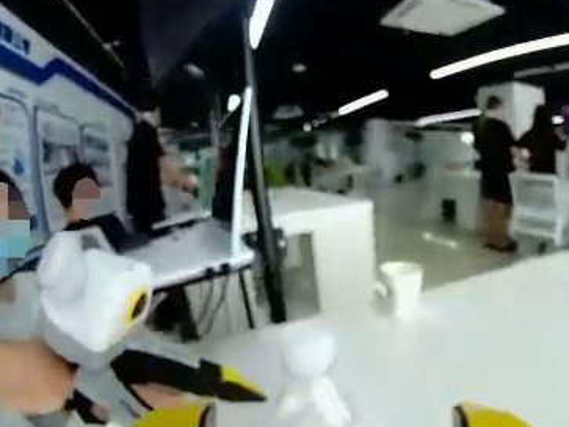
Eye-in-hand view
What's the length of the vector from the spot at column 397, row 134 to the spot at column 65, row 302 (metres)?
That's roughly 5.189 m.

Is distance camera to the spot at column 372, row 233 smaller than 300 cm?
yes

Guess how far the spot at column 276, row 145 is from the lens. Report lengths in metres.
Roughly 4.727 m from the viewpoint.

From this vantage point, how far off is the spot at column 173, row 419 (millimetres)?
It's about 88 mm away.

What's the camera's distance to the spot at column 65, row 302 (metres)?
0.167 m.

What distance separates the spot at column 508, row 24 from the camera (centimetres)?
The depth is 275.2 cm.

